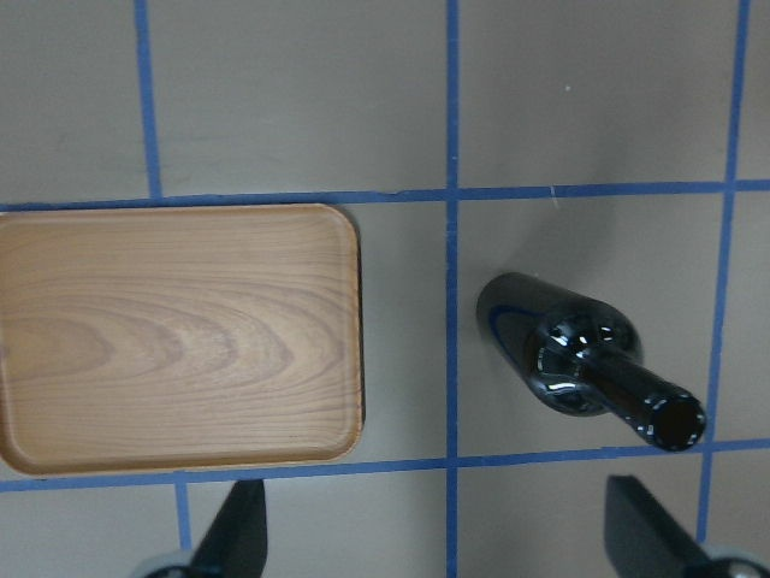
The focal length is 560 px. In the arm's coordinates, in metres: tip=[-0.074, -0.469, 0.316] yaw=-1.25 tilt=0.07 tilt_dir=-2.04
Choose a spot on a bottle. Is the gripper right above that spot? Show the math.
Bottle: pixel (573, 348)
Where the gripper would land: (384, 300)
Gap right in the image ~ 0.102 m
Gap up in the image ~ -0.001 m
Image right, in the arm's axes = (cos(yaw), sin(yaw)) = (cos(-1.25), sin(-1.25)) = (0.315, -0.949)
Image up, in the arm's axes = (-sin(yaw), cos(yaw)) = (0.949, 0.315)
Move = gap right * image right + gap up * image up = 0.102 * (0.315, -0.949) + (-0.001) * (0.949, 0.315) = (0.031, -0.097) m
New position = tip + move = (-0.074, -0.469) + (0.031, -0.097) = (-0.043, -0.566) m
Length of the move = sqrt(0.031**2 + (-0.097)**2) = 0.102 m
Lined up (within 0.02 m)? 0.102 >= 0.02, so no
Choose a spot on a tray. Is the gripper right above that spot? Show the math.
Tray: pixel (175, 337)
Where the gripper would land: (384, 300)
Gap right in the image ~ -0.178 m
Gap up in the image ~ -0.028 m
Image right, in the arm's axes = (cos(yaw), sin(yaw)) = (cos(-1.25), sin(-1.25)) = (0.315, -0.949)
Image up, in the arm's axes = (-sin(yaw), cos(yaw)) = (0.949, 0.315)
Move = gap right * image right + gap up * image up = -0.178 * (0.315, -0.949) + (-0.028) * (0.949, 0.315) = (-0.083, 0.160) m
New position = tip + move = (-0.074, -0.469) + (-0.083, 0.160) = (-0.157, -0.309) m
Length of the move = sqrt((-0.083)**2 + 0.160**2) = 0.180 m
Lined up (within 0.02 m)? 0.180 >= 0.02, so no
